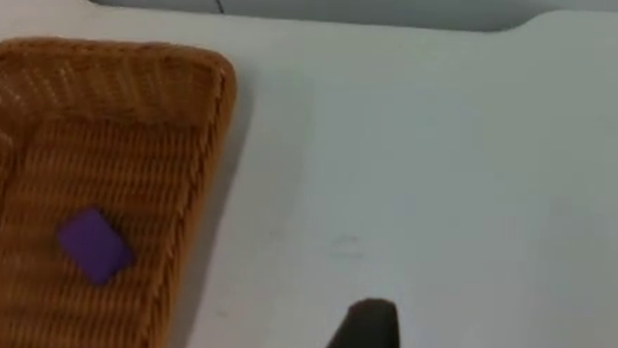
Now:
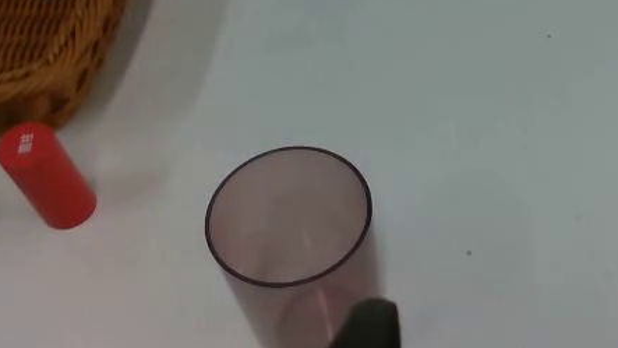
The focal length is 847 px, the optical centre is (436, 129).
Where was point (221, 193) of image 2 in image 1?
out of view
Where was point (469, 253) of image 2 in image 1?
out of view
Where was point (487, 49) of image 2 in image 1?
out of view
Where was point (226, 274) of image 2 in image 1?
out of view
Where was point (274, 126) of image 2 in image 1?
out of view
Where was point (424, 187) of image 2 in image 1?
out of view
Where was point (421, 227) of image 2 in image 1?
out of view
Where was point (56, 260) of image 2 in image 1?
out of view
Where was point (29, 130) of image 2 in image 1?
out of view
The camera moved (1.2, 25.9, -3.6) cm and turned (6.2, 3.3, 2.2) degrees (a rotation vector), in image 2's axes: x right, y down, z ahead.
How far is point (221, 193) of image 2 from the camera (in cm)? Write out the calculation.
Match in image 1: out of view, so can't triangulate
Estimated depth: about 36.0 cm
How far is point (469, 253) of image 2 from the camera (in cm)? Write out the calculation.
Match in image 1: out of view, so can't triangulate
Estimated depth: about 44.6 cm
